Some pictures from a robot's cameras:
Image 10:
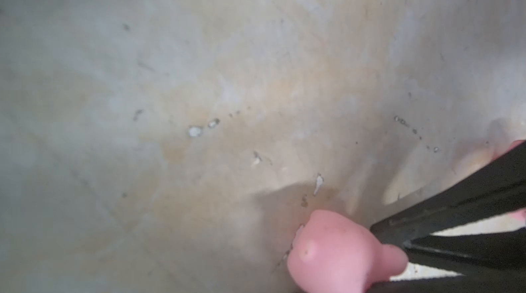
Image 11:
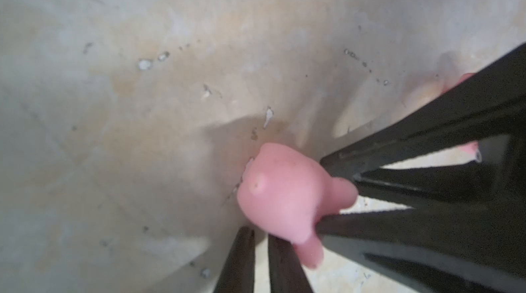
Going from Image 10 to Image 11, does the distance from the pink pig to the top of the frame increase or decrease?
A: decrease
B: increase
A
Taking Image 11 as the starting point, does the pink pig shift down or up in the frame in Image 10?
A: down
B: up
A
